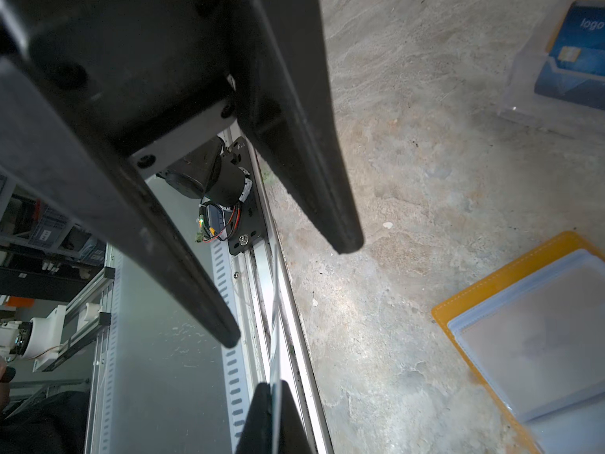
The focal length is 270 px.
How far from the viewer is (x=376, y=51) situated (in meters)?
0.37

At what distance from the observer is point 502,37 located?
0.952 ft

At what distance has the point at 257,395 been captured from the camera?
0.266 ft

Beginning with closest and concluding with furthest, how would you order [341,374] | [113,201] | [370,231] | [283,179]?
[113,201] < [283,179] < [341,374] < [370,231]

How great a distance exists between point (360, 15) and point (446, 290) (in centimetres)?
37.0

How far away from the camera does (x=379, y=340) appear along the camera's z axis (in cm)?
25.7

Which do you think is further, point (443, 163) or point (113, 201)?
point (443, 163)

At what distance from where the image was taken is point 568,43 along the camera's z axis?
0.738 feet

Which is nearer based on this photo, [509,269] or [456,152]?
[509,269]

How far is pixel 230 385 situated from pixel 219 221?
22.4cm

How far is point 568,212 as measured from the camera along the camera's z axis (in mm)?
223

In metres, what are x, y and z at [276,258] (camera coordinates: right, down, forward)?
(-0.038, 0.041, 0.350)

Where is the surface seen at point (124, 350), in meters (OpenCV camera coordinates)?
(-0.371, 0.240, 0.491)

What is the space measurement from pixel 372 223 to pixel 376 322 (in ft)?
0.31

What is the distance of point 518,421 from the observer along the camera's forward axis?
191 millimetres

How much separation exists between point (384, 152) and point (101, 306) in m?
0.74

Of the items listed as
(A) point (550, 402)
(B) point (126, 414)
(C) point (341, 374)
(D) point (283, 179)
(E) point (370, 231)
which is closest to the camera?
(D) point (283, 179)

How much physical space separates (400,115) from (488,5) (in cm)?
11.6

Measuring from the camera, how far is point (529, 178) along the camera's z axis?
0.791ft

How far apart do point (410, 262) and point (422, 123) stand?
0.14 meters

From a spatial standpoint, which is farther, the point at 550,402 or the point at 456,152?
the point at 456,152

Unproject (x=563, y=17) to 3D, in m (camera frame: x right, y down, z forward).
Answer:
(0.177, -0.135, 0.224)

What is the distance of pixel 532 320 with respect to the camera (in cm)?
20.3
